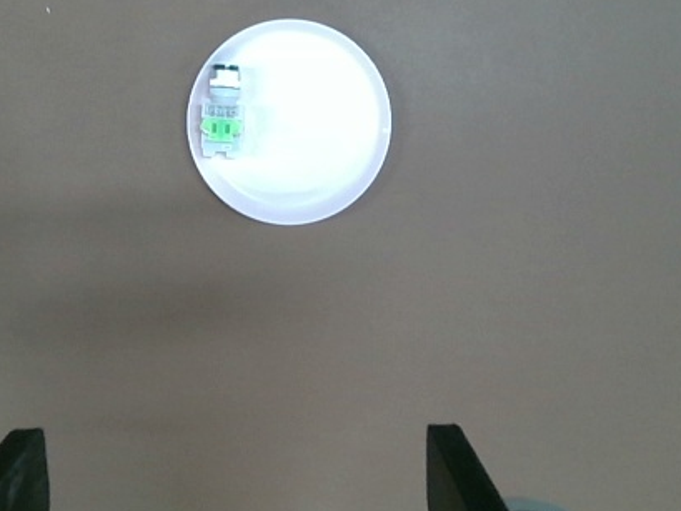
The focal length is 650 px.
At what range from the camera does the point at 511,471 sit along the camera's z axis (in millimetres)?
679

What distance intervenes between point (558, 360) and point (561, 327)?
0.034 m

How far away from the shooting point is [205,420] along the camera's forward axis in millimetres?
644

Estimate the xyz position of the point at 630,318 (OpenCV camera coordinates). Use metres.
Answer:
(0.277, 0.060, 0.653)

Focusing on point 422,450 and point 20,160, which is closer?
point 20,160

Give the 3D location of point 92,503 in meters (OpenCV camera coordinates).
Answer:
(-0.253, 0.253, 0.655)

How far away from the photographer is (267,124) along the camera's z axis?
1.909 ft

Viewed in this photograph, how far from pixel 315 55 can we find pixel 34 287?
0.347 metres

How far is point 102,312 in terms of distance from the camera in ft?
2.010

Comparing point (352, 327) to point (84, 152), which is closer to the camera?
point (84, 152)

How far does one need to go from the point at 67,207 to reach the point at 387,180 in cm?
30.3

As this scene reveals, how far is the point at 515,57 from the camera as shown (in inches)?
23.23

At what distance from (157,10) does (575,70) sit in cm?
38.5

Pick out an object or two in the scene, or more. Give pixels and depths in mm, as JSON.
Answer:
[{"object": "pink plate", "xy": [317, 119], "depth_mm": 584}]

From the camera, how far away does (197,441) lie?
0.648m

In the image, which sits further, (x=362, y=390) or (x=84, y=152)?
(x=362, y=390)

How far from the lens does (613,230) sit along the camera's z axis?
2.075 ft

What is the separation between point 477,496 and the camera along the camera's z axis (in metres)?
0.123
